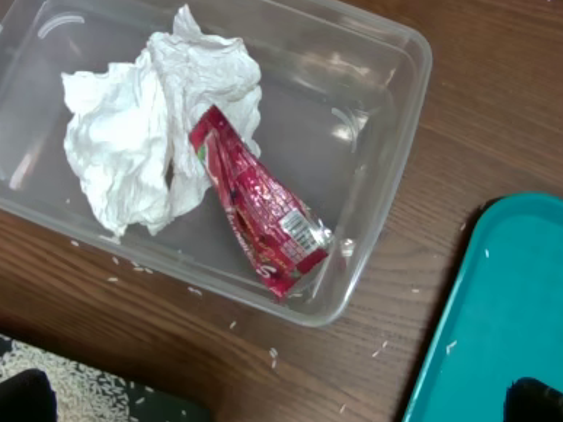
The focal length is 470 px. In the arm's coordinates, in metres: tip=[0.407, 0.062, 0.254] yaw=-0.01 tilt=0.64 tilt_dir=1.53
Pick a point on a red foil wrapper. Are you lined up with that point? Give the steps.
Red foil wrapper: at (256, 205)
Going straight down, the gripper lands at: (270, 340)
Gap right in the image ≈ -0.011 m
Gap up in the image ≈ 0.095 m
Image right, in the arm's axes = (cos(yaw), sin(yaw)) = (cos(-0.01), sin(-0.01)) = (1.000, -0.010)
Image up, in the arm's axes = (-sin(yaw), cos(yaw)) = (0.010, 1.000)
Move = gap right · image right + gap up · image up = -0.011 · (1.000, -0.010) + 0.095 · (0.010, 1.000) = (-0.010, 0.095) m
New position = tip + move = (0.407, 0.062) + (-0.010, 0.095) = (0.397, 0.157) m
Length of the move = √((-0.010)² + 0.095²) = 0.096 m
Lined up (within 0.02 m)? 0.096 ≥ 0.02, so no
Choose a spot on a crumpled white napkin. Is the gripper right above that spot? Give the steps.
Crumpled white napkin: at (141, 127)
Going straight down, the gripper lands at: (270, 340)
Gap right in the image ≈ -0.098 m
Gap up in the image ≈ 0.153 m
Image right, in the arm's axes = (cos(yaw), sin(yaw)) = (cos(-0.01), sin(-0.01)) = (1.000, -0.010)
Image up, in the arm's axes = (-sin(yaw), cos(yaw)) = (0.010, 1.000)
Move = gap right · image right + gap up · image up = -0.098 · (1.000, -0.010) + 0.153 · (0.010, 1.000) = (-0.096, 0.154) m
New position = tip + move = (0.407, 0.062) + (-0.096, 0.154) = (0.311, 0.216) m
Length of the move = √((-0.096)² + 0.154²) = 0.181 m
Lined up (within 0.02 m)? 0.181 ≥ 0.02, so no
